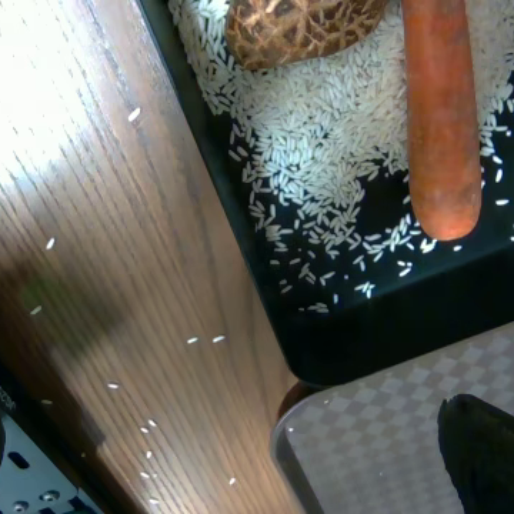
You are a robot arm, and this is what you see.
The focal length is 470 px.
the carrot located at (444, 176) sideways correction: 0.092 meters to the right
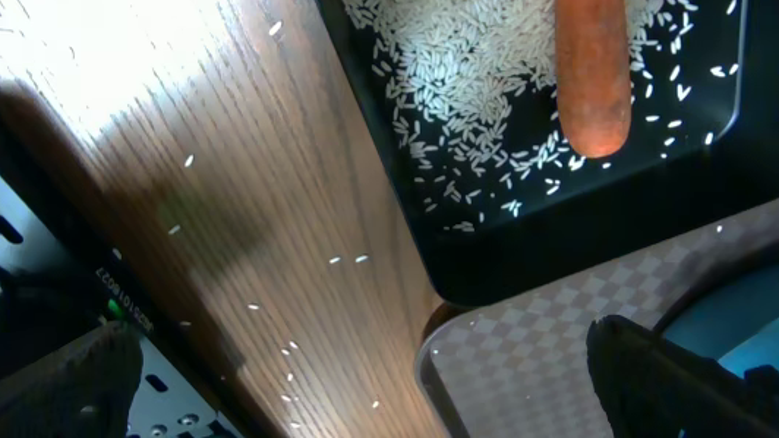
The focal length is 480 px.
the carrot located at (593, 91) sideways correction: 0.092 meters to the right
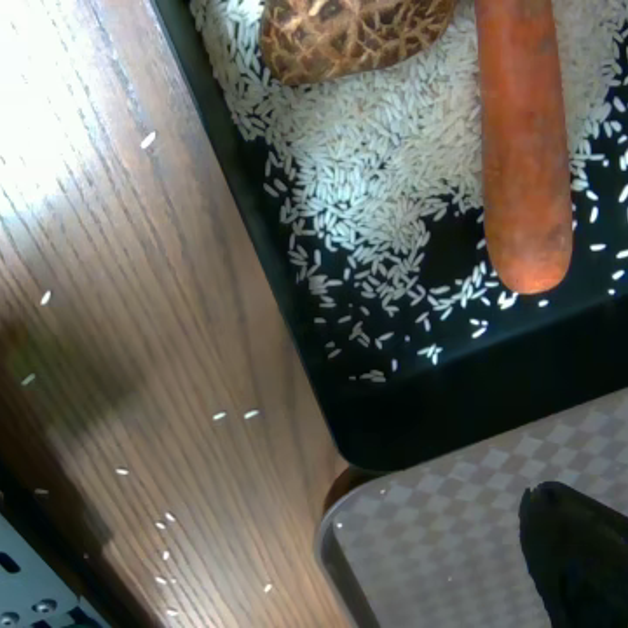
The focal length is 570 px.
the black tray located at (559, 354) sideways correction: 0.132 meters to the right
